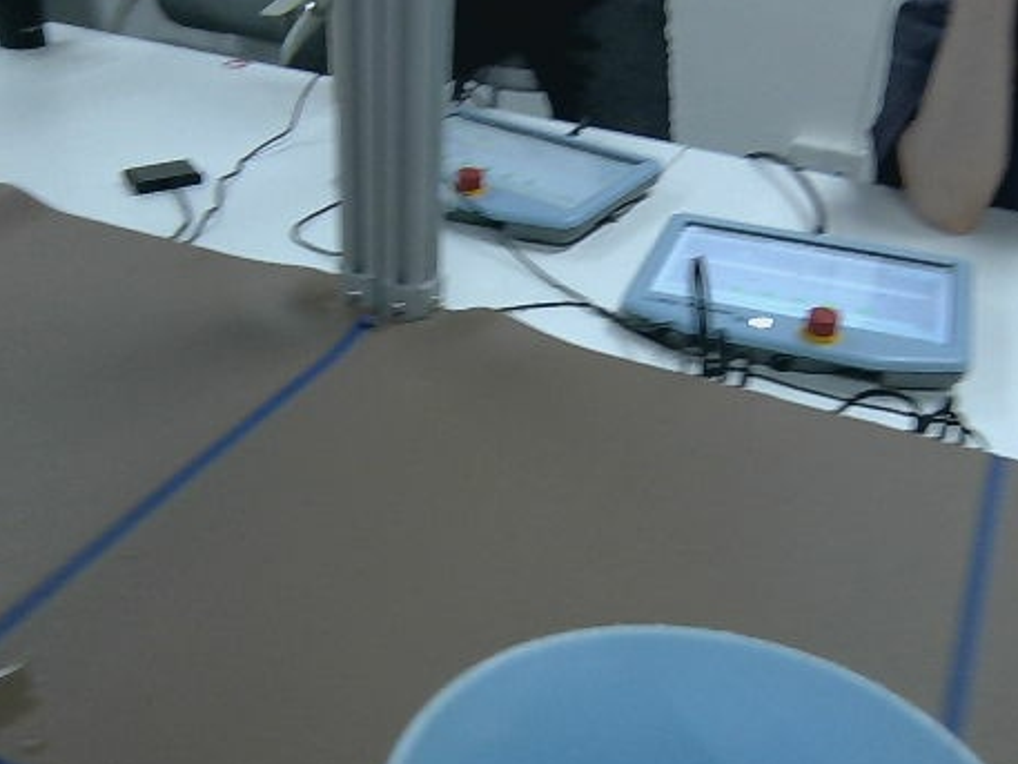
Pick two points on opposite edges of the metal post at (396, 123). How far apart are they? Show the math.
Actual span ≈ 6.2 cm
Opposite edges: (337, 123), (442, 123)
Span in the image = 442 − 337 = 105 px
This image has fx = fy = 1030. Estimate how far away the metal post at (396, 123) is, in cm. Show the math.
Depth = focal length × actual span ÷ span in the image = 1030 × 6.2 ÷ 105 = 60.8 cm
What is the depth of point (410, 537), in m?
0.51
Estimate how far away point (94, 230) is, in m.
0.77
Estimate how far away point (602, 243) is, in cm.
105.2
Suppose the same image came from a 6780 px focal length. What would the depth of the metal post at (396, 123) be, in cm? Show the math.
Depth = focal length × actual span ÷ span in the image = 6780 × 6.2 ÷ 105 = 400.3 cm
